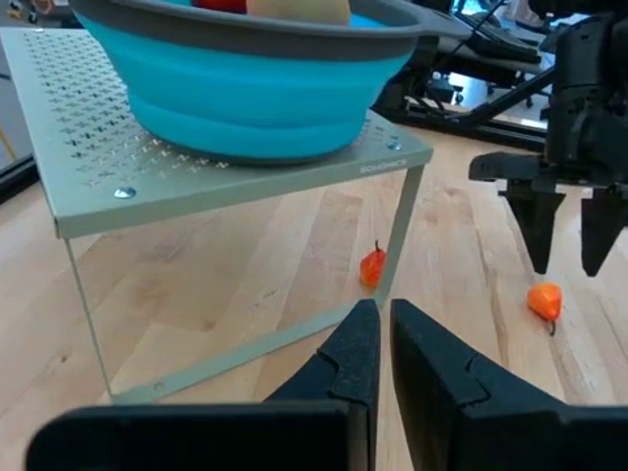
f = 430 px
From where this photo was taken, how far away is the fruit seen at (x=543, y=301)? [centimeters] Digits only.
37.8
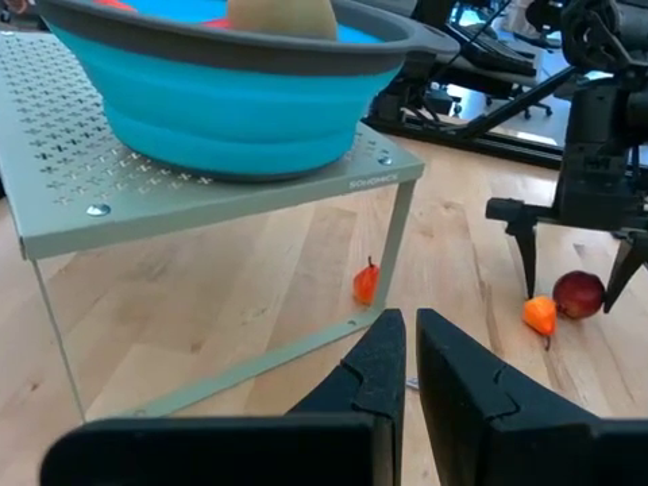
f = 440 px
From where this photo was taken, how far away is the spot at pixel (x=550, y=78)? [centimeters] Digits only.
66.5
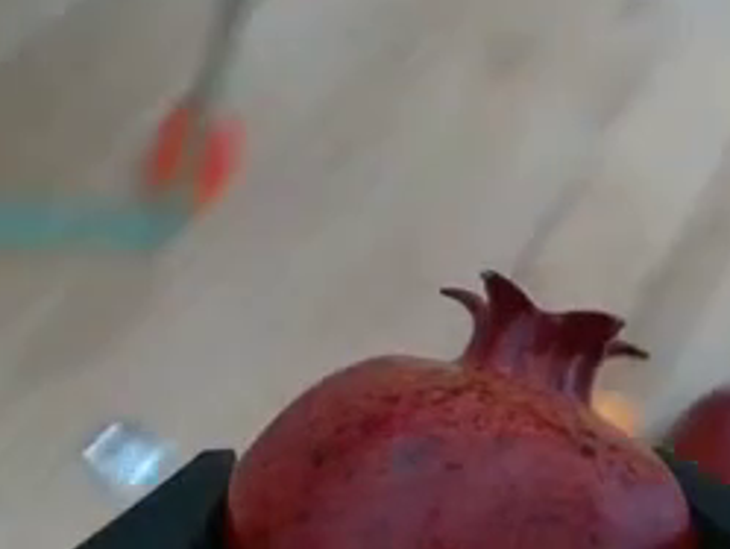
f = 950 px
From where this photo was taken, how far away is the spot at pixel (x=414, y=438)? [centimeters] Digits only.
8.2
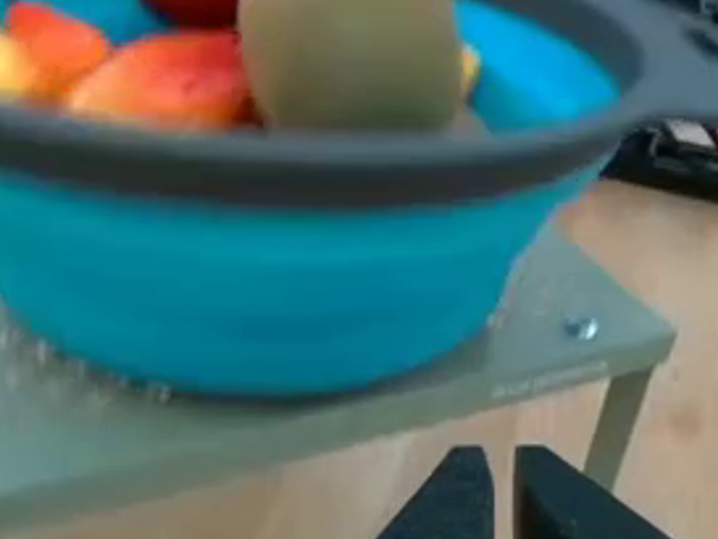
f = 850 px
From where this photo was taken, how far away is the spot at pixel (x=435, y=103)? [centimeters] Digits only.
18.3
